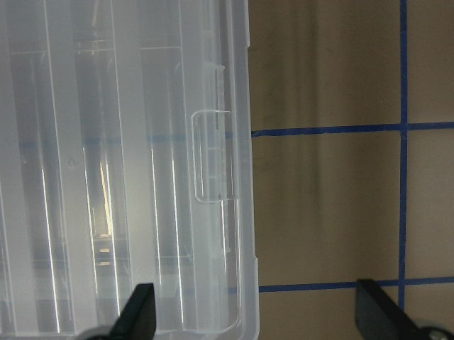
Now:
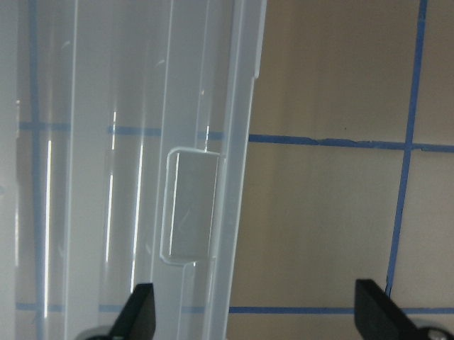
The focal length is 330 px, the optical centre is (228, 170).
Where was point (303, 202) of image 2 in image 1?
out of view
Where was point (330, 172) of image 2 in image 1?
out of view
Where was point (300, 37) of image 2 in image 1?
out of view
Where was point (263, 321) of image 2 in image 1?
[441, 291]
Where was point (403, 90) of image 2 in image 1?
out of view
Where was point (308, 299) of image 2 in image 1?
out of view
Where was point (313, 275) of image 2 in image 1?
out of view
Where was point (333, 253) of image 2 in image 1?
out of view
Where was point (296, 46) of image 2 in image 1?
out of view
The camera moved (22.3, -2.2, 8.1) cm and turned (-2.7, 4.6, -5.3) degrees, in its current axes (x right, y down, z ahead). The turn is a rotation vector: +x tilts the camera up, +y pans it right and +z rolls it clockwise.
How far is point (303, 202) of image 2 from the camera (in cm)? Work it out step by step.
In image 1: out of view, so can't triangulate
Estimated depth ≈ 44.2 cm
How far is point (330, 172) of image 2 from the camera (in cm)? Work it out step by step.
In image 1: out of view, so can't triangulate
Estimated depth ≈ 43.8 cm
